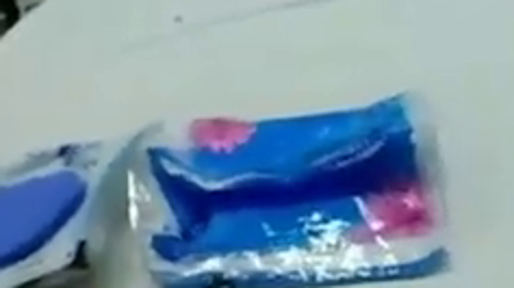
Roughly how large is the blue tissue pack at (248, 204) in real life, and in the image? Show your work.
Physical span ≈ 14.1 cm
Edge pixels: (131, 218), (439, 182)
Span in pixels = √((439 − 131)² + (218 − 182)²) = 310 px
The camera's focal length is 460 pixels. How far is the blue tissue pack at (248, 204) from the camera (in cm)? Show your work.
Distance = focal length × physical span ÷ span in pixels = 460 × 14.1 ÷ 310 = 20.9 cm
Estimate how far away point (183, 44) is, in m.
0.40
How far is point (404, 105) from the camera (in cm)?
17.8
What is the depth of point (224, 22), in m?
0.41
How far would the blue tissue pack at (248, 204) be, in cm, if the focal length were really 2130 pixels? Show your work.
Distance = focal length × physical span ÷ span in pixels = 2130 × 14.1 ÷ 310 = 96.9 cm
